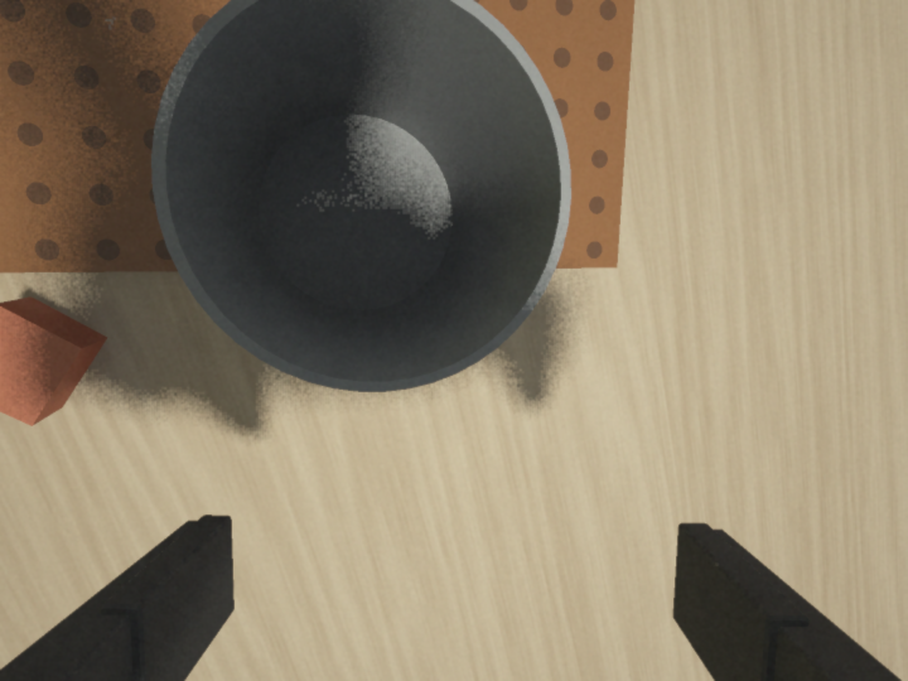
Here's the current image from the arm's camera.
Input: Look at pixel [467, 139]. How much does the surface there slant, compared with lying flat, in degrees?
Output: ~88°
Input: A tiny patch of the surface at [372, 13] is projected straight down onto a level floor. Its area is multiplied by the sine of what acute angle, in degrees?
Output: ~1°
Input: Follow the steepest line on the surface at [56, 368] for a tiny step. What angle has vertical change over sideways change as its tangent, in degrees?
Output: ~0°
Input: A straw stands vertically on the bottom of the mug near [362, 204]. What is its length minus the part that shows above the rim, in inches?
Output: ~3.4 inches
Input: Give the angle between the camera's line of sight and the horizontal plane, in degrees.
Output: ~73°
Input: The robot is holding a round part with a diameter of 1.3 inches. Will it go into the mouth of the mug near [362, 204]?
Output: yes
